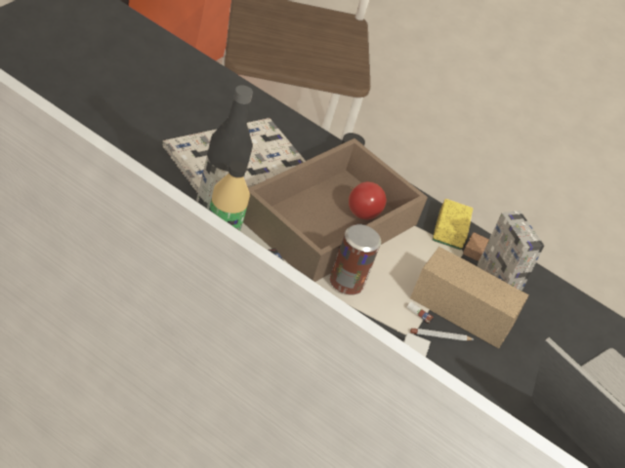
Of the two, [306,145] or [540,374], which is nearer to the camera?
[540,374]

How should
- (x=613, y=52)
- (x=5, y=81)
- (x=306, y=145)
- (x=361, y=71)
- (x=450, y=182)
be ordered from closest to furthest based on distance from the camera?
(x=5, y=81) < (x=306, y=145) < (x=361, y=71) < (x=450, y=182) < (x=613, y=52)

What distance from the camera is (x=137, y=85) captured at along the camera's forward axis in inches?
96.47

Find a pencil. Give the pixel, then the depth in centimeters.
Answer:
(439,334), 211.4 centimeters

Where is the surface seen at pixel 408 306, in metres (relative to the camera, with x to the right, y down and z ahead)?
(0.175, 0.132, 2.146)

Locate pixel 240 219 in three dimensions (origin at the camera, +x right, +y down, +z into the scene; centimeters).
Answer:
(-12.6, -2.5, 208.2)

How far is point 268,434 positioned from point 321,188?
0.742 meters

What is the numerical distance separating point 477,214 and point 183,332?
2.343 m

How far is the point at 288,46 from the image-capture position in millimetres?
3558

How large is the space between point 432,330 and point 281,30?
170.7cm

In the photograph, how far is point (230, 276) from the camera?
5.212ft

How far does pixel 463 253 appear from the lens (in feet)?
7.548

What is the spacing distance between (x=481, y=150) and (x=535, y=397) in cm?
224.1

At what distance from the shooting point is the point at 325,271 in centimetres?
215.3

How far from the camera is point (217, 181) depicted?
6.893 feet

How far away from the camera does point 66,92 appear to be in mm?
2381

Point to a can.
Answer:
(354, 259)

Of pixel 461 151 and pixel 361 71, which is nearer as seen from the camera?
pixel 361 71

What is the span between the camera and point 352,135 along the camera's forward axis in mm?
2421
